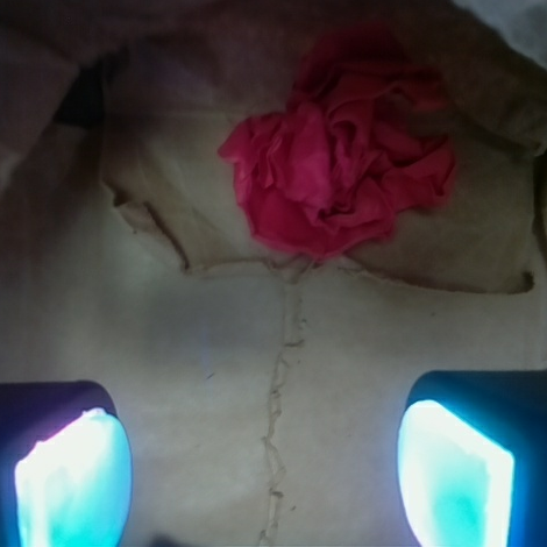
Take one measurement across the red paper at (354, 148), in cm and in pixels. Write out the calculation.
Actual size ≈ 5.8 cm
Edges: (263, 243), (431, 70)
Apparent size = √((431 − 263)² + (243 − 70)²) = 241 px
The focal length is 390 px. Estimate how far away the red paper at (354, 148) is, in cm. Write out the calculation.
Depth = focal length × actual size / apparent size = 390 × 5.8 / 241 = 9.4 cm
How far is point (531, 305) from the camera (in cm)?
13.1
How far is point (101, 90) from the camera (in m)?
0.112
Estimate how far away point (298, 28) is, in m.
0.109
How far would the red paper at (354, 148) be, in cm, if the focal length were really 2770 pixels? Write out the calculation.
Depth = focal length × actual size / apparent size = 2770 × 5.8 / 241 = 66.7 cm
